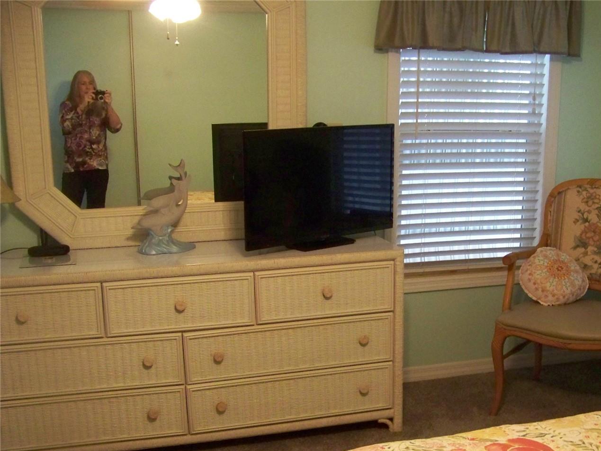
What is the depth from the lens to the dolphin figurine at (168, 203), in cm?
298.5
